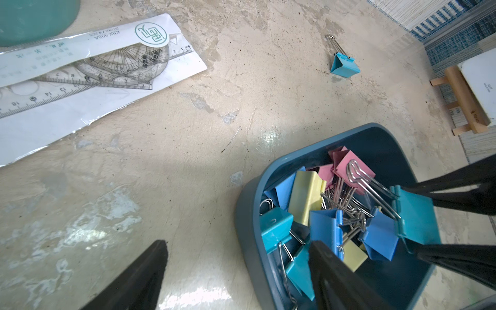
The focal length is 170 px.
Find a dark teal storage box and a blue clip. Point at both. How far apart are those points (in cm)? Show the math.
Dark teal storage box: pixel (398, 278), depth ≈ 18.4 cm
Blue clip: pixel (326, 220), depth ≈ 15.4 cm
Gap in the image plane ≈ 11.5 cm
Depth gap = 18.4 − 15.4 = 3.0 cm
Straight-line distance = √(gap in the image plane² + depth gap²) = √(11.5² + 3.0²) = 11.9 cm
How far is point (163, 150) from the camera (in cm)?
16.2
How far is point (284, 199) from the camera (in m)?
0.181
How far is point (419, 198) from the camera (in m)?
0.186
